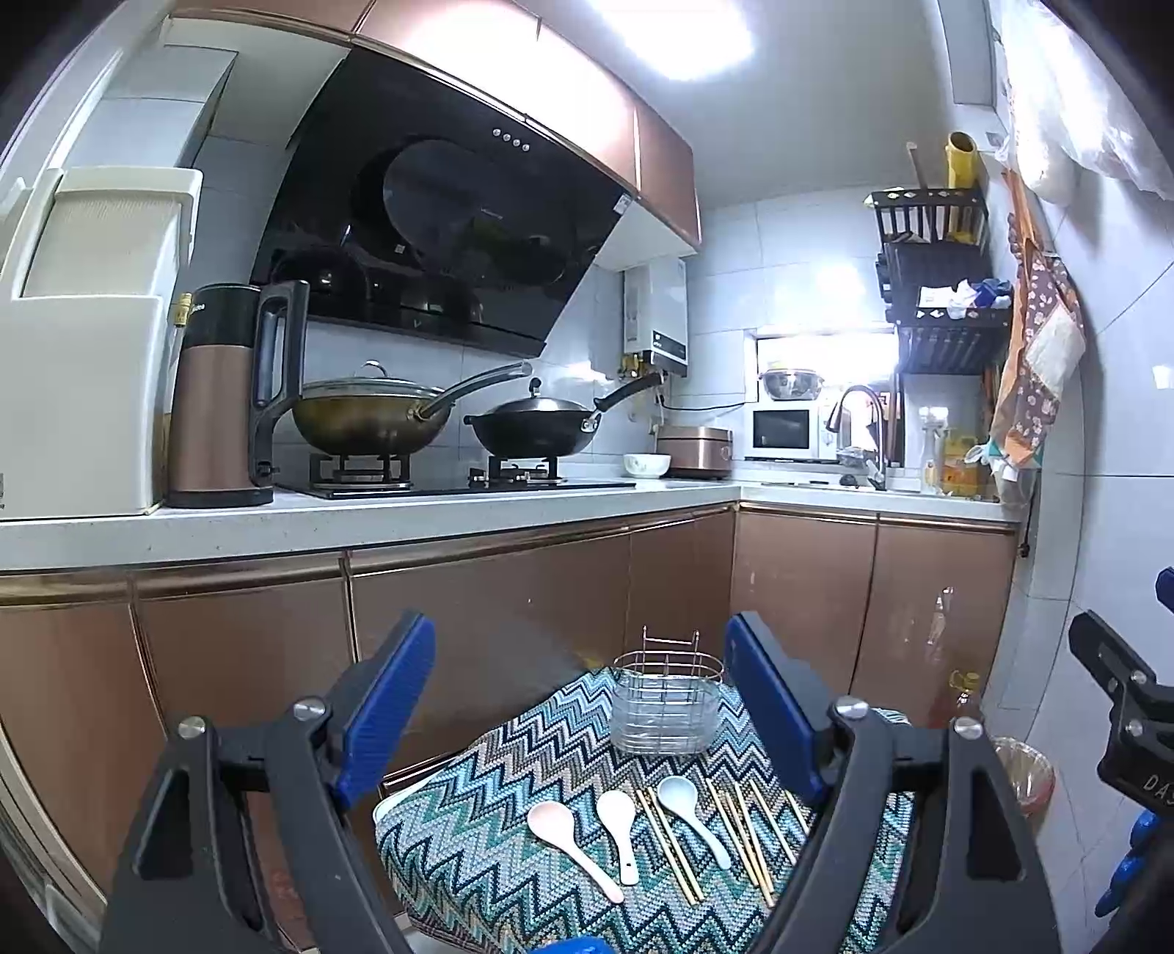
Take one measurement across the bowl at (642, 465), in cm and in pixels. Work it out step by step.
Physical span: about 16.8 cm
Edge pixels: (624, 465), (668, 465)
Span in pixels = 668 - 624 = 44 px
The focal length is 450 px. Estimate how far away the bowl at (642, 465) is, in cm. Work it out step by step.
Depth = focal length * physical span / span in pixels = 450 * 16.8 / 44 = 171.8 cm
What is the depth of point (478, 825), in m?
0.390
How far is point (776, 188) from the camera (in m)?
1.630
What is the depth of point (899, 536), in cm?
102.7
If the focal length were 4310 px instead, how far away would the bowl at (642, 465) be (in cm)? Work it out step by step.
Depth = focal length * physical span / span in pixels = 4310 * 16.8 / 44 = 1645.6 cm
